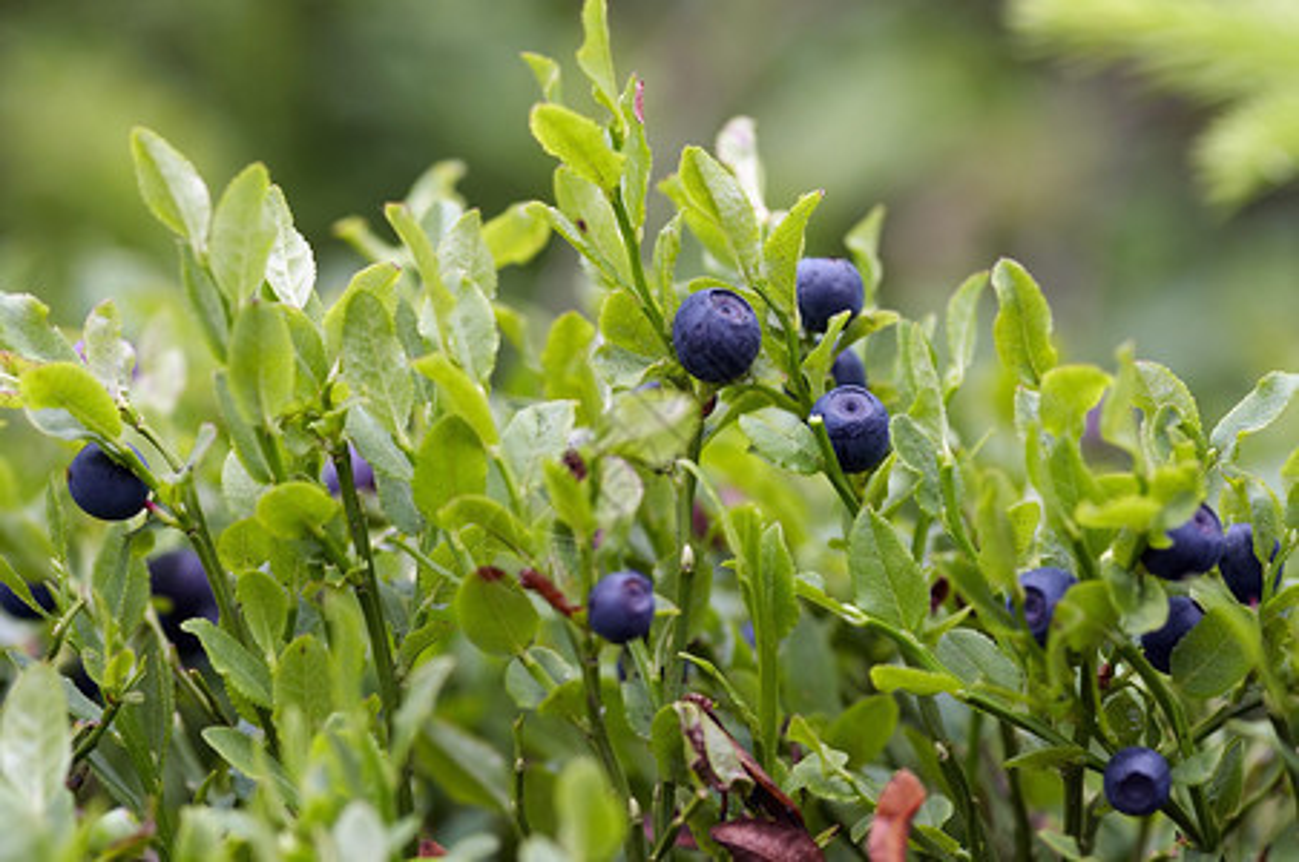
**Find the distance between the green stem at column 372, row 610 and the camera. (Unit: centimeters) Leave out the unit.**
18.4

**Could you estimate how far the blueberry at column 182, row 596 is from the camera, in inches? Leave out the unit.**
8.9

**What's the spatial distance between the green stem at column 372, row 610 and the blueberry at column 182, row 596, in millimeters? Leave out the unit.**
47

